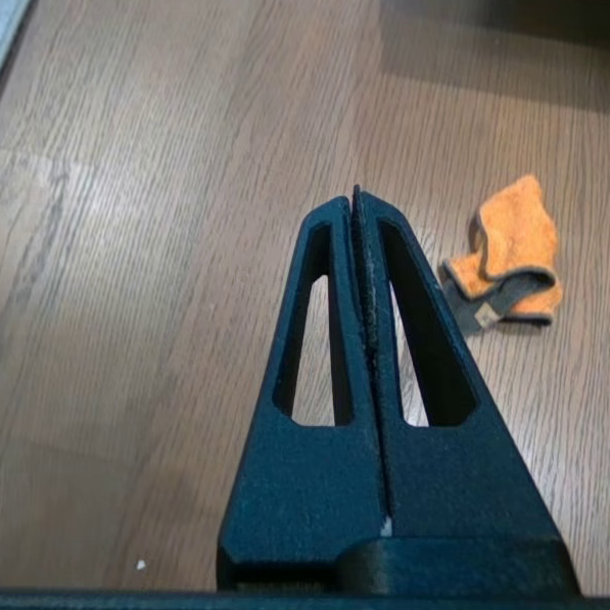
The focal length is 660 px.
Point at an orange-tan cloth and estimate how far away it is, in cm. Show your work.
Pixel: (513, 233)
Edge pixels: (495, 194), (507, 318)
Span in pixels = √((507 − 495)² + (318 − 194)²) = 125 px
Actual span ≈ 13.4 cm
Distance from the camera = focal length × actual span ÷ span in pixels = 660 × 13.4 ÷ 125 = 70.8 cm
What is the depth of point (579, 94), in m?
0.786
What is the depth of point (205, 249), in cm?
71.3
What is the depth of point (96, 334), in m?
0.682
